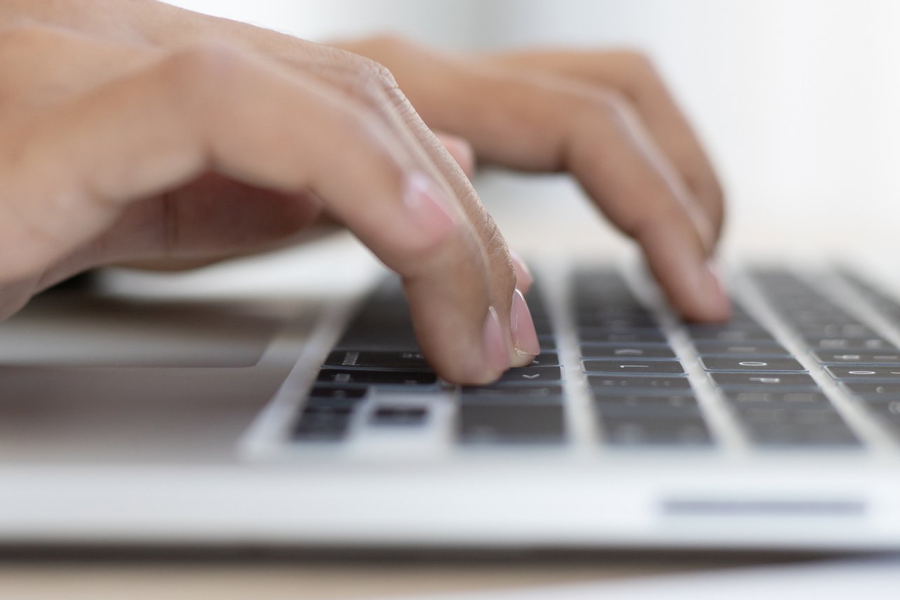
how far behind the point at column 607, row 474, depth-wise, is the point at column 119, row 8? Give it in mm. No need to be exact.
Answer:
53 mm
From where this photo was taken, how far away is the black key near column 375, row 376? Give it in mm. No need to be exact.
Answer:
208 mm
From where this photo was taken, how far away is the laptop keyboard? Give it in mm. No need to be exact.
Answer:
208 mm
